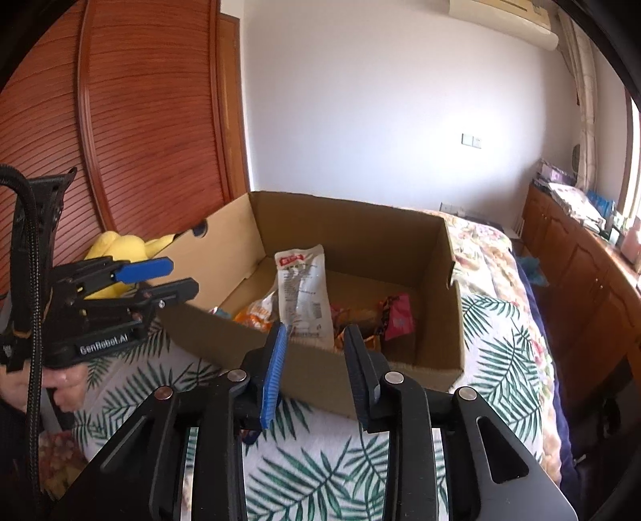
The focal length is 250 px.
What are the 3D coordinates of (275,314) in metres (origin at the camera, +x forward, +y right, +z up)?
(0.309, -0.049, -0.062)

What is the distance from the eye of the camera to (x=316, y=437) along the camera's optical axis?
19.4 cm

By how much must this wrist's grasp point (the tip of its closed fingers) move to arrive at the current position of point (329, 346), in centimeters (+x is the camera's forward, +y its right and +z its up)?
(13.8, 1.7, -5.4)

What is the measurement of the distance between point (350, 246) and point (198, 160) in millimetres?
989

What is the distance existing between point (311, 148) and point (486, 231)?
1.498m

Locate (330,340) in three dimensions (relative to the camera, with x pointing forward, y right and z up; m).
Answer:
(0.272, 0.019, -0.084)

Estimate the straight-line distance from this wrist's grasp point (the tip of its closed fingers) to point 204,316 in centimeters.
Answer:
9.8

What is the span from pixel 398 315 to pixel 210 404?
24.2cm

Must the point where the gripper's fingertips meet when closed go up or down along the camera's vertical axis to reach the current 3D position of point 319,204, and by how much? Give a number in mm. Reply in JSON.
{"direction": "up", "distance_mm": 124}

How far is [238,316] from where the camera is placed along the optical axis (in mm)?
316

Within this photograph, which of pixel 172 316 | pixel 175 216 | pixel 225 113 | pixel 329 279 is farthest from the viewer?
pixel 225 113

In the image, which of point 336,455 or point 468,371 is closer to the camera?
point 336,455

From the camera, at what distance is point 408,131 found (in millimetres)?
1549

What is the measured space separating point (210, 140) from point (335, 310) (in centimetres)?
111.5

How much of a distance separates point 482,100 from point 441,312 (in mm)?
1917

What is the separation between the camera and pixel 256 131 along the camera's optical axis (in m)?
1.963

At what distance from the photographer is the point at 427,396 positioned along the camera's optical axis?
0.071m

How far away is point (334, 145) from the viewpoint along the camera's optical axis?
182.2cm

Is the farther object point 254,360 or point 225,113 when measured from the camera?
point 225,113

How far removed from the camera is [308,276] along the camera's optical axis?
0.330m

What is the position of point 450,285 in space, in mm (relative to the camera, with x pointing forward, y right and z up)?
(204, 127, -19)

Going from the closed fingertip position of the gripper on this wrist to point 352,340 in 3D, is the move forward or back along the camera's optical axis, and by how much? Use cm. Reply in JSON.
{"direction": "back", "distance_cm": 2.7}

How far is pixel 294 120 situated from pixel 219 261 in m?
1.902

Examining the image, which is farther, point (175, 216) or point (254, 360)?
point (175, 216)

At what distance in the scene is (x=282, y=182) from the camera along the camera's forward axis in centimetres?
219.1

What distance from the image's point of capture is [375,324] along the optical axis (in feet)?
0.891

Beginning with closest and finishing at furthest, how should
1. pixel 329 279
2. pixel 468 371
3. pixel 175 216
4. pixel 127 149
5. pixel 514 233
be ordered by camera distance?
pixel 468 371
pixel 329 279
pixel 127 149
pixel 175 216
pixel 514 233
